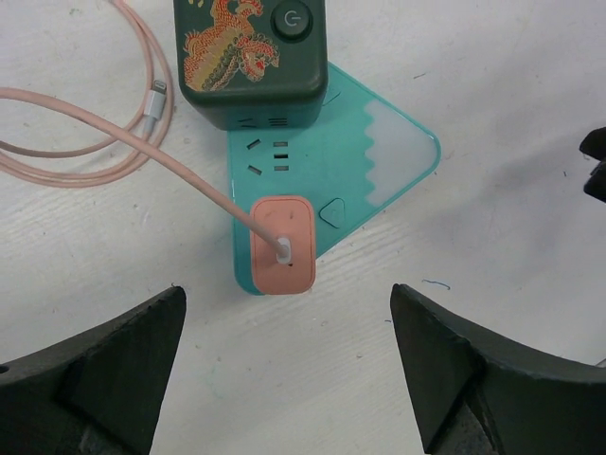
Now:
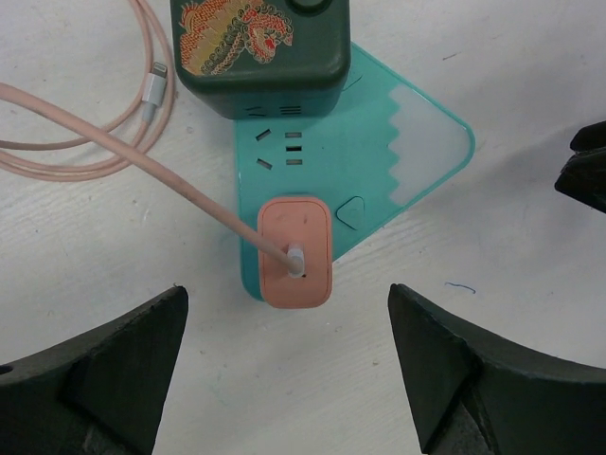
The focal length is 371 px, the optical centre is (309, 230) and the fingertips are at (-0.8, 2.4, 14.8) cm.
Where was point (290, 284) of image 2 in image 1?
[278, 273]
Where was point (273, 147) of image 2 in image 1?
[262, 155]
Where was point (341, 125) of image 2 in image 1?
[322, 135]
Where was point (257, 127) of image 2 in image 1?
[248, 137]
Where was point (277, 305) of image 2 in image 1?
[268, 291]
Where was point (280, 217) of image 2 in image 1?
[269, 213]
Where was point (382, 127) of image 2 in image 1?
[358, 137]
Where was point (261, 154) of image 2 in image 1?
[252, 161]
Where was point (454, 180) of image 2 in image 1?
[426, 185]
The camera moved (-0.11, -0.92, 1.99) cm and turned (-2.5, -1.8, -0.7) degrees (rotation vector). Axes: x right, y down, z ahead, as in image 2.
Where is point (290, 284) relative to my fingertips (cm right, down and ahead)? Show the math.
Match in image 1: (278, 273)
Lens distortion: small
Corrected for the turn = (278, 273) rotated by (2.5, 1.8, 0.7) degrees = (289, 256)
Parallax in y = 256 - 284 = -28 px
Pixels from centre = 256 - 230 = 26 px
Depth = (focal length * move down - pixels from centre * move ahead) / parallax = (371 * (-0.92) - 26 * 1.99) / (-28) = (-341.32 - 51.74) / (-28) = -393.06 / (-28) = 14.0 cm
Right of the camera = (x - centre x) * depth / focal length = (290 - 309) * 14.0 / 371 = -0.7 cm
Down from the camera = (y - centre y) * depth / focal length = (284 - 230) * 14.0 / 371 = 2.0 cm
Offset = (right, down, depth) - fingertips = (-0.7, 2.0, 14.0) - (-0.8, 2.4, 14.8) = (0.1, -0.4, -0.8) cm
Is that point where the fingertips would close? yes
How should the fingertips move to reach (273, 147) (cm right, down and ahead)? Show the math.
Match in image 1: (262, 155)
Lens distortion: small
Corrected for the turn = (262, 155) rotated by (2.5, 1.8, 0.7) degrees = (274, 138)
Parallax in y = 138 - 147 = -9 px, too small to triangulate
Depth by eye: about 17.4 cm
Right of the camera = (x - centre x) * depth / focal length = (273 - 309) * 17.4 / 371 = -1.7 cm
Down from the camera = (y - centre y) * depth / focal length = (147 - 230) * 17.4 / 371 = -3.9 cm
Offset = (right, down, depth) - fingertips = (-1.7, -3.9, 17.4) - (-0.8, 2.4, 14.8) = (-0.9, -6.3, 2.6) cm
Is that point where the fingertips would close? no
